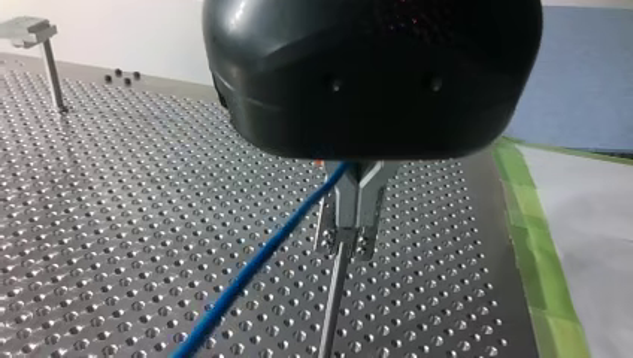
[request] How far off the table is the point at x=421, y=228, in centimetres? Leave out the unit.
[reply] 0
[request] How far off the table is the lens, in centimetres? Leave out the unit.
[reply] 27
